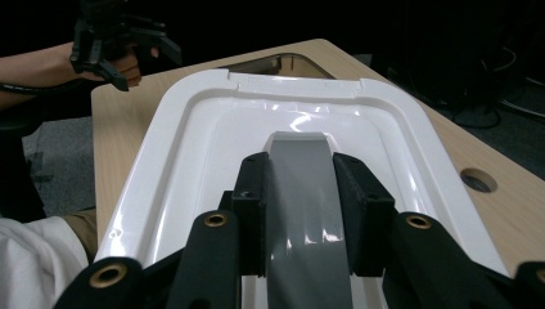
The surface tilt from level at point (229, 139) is 4 deg.
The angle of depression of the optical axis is 44 deg.
